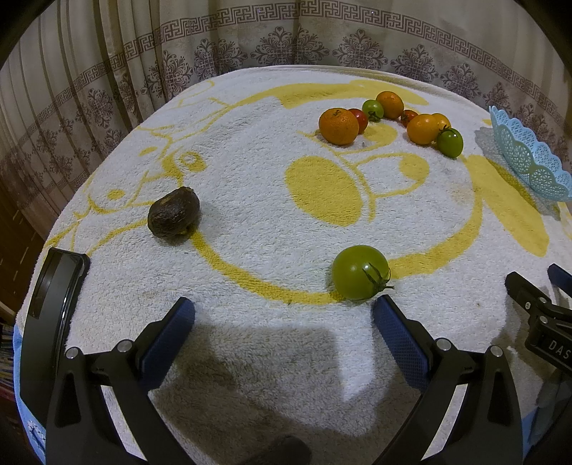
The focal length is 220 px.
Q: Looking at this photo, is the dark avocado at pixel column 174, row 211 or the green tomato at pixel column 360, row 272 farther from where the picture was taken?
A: The dark avocado.
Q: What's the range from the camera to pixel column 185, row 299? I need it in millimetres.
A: Approx. 99 mm.
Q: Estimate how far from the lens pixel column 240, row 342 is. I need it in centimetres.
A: Approx. 9.6 cm.
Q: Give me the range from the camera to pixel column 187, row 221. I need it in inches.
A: Approx. 4.9 in.
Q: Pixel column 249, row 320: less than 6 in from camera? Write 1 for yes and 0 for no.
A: 1
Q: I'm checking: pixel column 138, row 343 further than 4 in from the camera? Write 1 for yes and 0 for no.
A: 0
